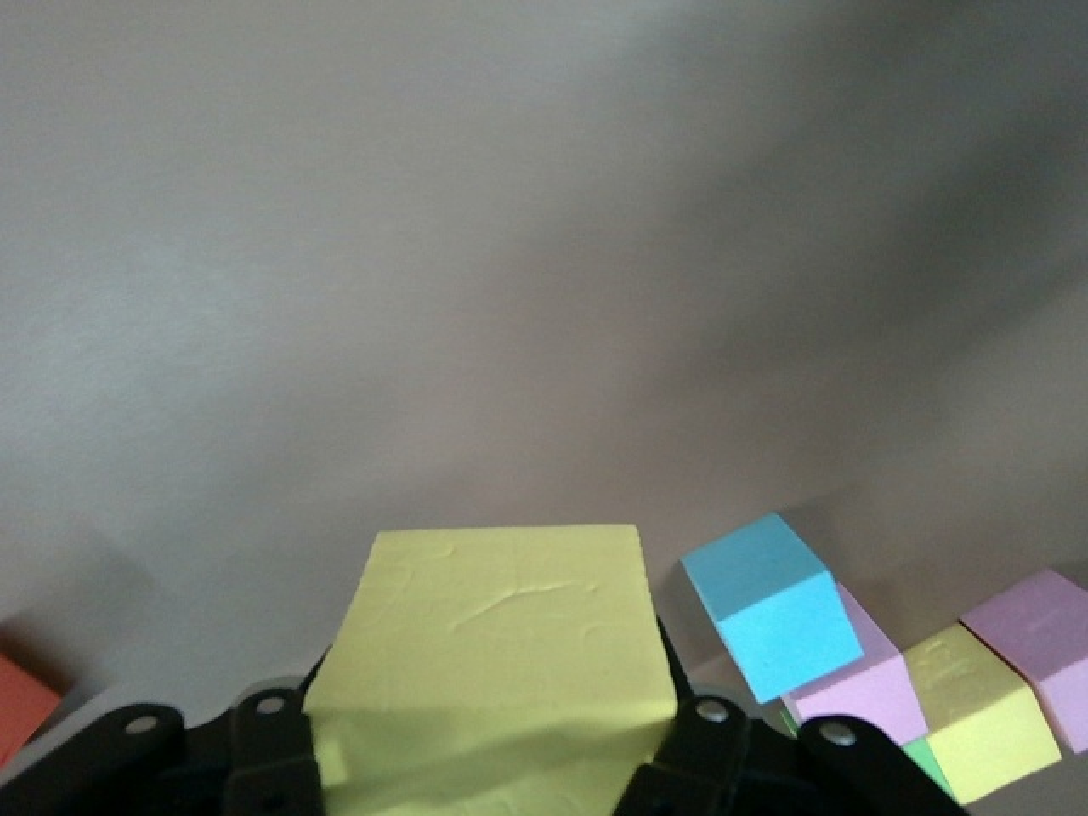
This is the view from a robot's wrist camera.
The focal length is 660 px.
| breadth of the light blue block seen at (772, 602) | 6 cm |
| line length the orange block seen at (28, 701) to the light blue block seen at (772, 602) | 39 cm |
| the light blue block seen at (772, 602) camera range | 31 cm |
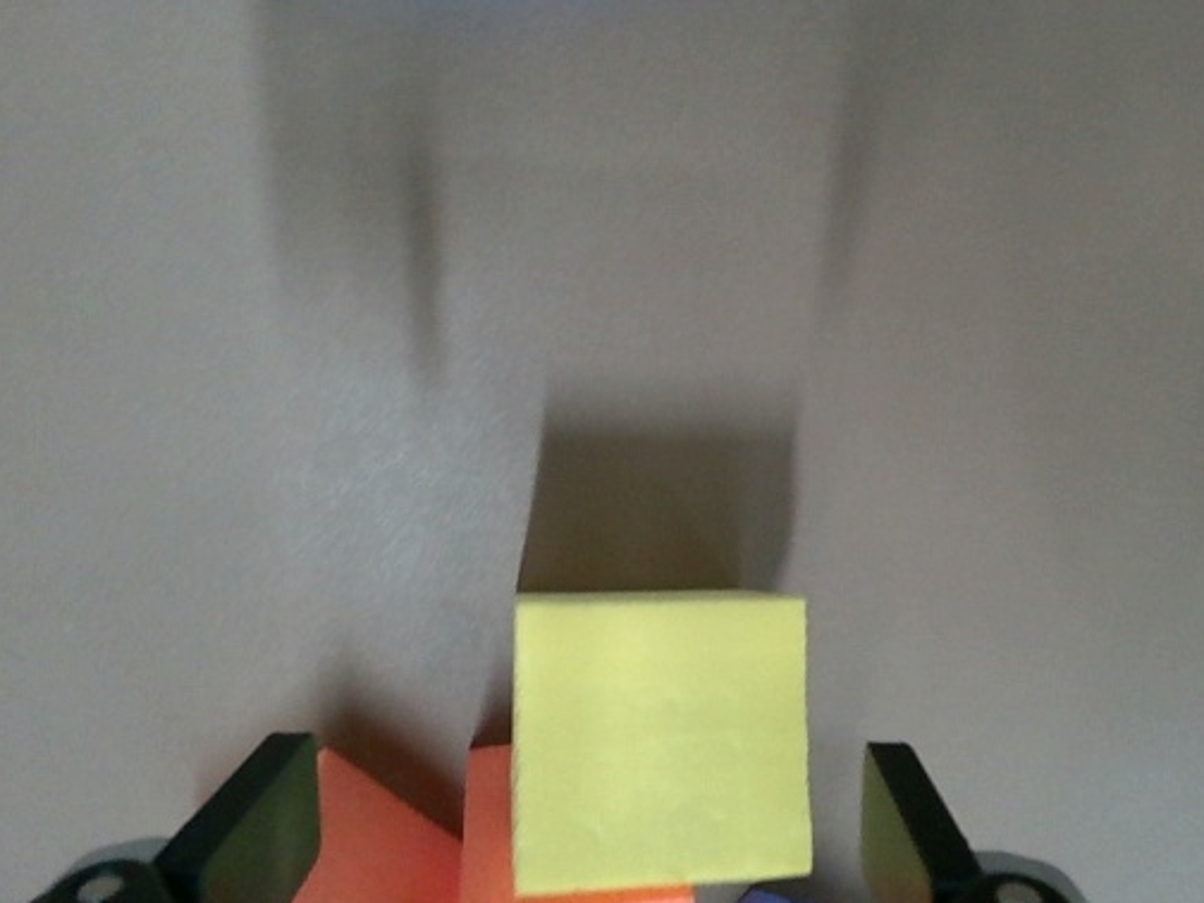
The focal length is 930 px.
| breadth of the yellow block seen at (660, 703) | 6 cm |
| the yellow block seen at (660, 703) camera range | 20 cm |
